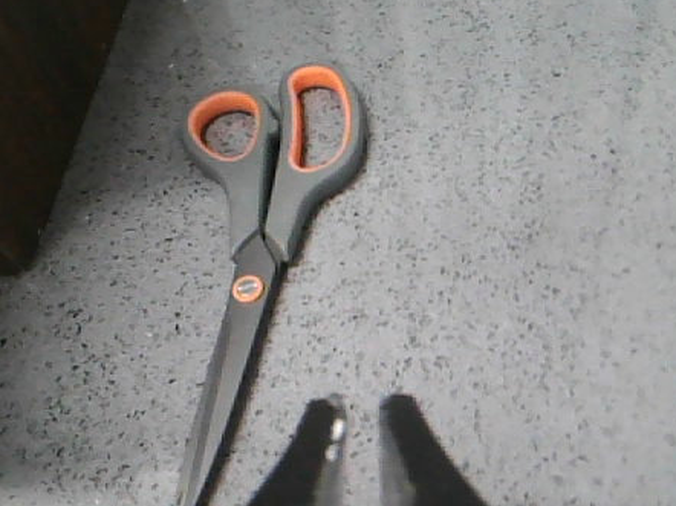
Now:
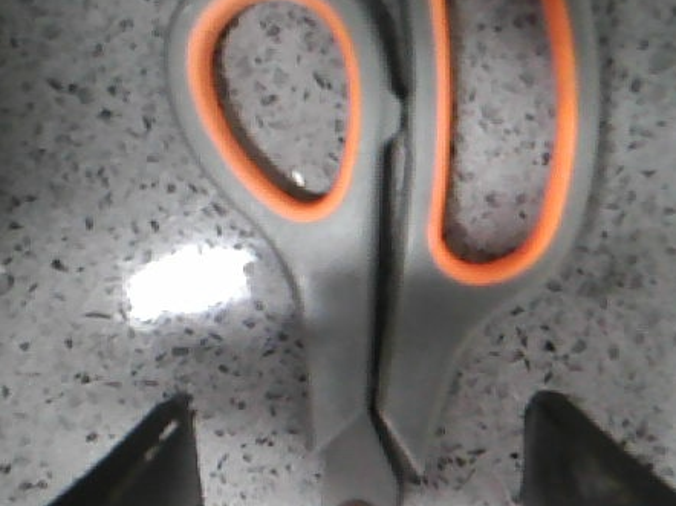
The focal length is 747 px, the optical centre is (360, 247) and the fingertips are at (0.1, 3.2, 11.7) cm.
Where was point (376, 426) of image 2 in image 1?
[263, 238]
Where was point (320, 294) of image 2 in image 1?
[237, 187]
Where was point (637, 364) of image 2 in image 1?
[400, 215]
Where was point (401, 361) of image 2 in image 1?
[276, 206]
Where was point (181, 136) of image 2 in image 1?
[184, 159]
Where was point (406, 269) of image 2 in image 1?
[278, 173]
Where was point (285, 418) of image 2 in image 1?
[219, 262]
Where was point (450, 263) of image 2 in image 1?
[299, 168]
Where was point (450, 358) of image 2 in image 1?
[299, 202]
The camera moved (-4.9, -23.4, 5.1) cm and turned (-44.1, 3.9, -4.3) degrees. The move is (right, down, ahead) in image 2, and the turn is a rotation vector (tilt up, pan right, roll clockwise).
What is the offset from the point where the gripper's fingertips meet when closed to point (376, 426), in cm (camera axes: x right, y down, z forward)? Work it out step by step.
In image 1: (263, 238)
Lens distortion: small
Corrected for the turn = (263, 238) rotated by (44.1, -3.9, 4.3) degrees = (186, -516)
Disparity in y = -516 - 426 = -942 px
Pixels from centre = -516 - 247 = -763 px
Depth = (focal length × move down - pixels from centre × move ahead) / disparity = (747 × (-23.4) - (-763) × 5.1) / (-942) = (-17479.8 - (-3891.3)) / (-942) = -13588.5 / (-942) = 14.4 cm
Right of the camera = (x - centre x) × depth / focal length = (376 - 360) × 14.4 / 747 = 0.3 cm
Down from the camera = (y - centre y) × depth / focal length = (426 - 247) × 14.4 / 747 = 3.5 cm
Offset = (right, down, depth) - fingertips = (0.3, 3.5, 14.4) - (0.1, 3.2, 11.7) = (0.2, 0.3, 2.7) cm
Between the fingers? no
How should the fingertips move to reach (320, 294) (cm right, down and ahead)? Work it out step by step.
In image 1: (237, 187)
Lens distortion: small
Corrected for the turn = (237, 187) rotated by (44.1, -3.9, 4.3) degrees = (140, -634)
Disparity in y = -634 - 294 = -928 px
Pixels from centre = -634 - 247 = -881 px
Depth = (focal length × move down - pixels from centre × move ahead) / disparity = (747 × (-23.4) - (-881) × 5.1) / (-928) = (-17479.8 - (-4493.1)) / (-928) = -12986.7 / (-928) = 14.0 cm
Right of the camera = (x - centre x) × depth / focal length = (320 - 360) × 14.0 / 747 = -0.7 cm
Down from the camera = (y - centre y) × depth / focal length = (294 - 247) × 14.0 / 747 = 0.9 cm
Offset = (right, down, depth) - fingertips = (-0.7, 0.9, 14.0) - (0.1, 3.2, 11.7) = (-0.8, -2.3, 2.3) cm
Between the fingers? no
